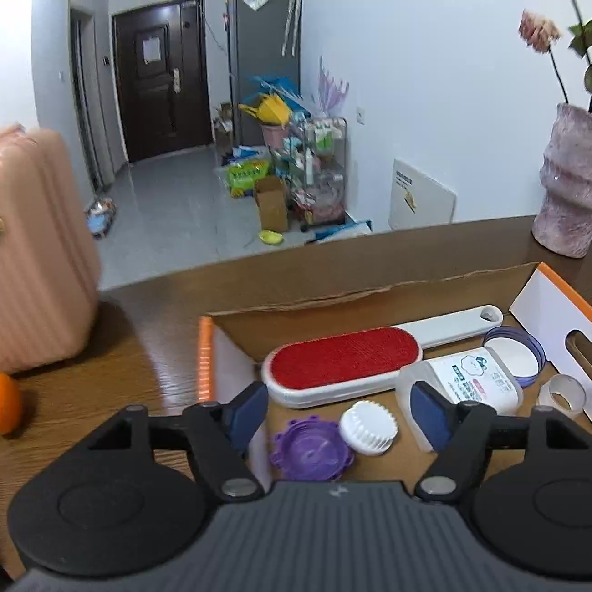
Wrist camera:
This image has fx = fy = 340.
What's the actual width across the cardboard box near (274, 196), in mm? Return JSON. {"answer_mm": 167}
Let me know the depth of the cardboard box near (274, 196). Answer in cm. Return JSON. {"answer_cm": 183.9}
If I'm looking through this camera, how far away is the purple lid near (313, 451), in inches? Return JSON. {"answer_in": 8.3}
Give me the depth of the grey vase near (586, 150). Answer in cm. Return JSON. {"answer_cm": 34.5}
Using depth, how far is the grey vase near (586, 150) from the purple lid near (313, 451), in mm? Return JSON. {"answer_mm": 495}
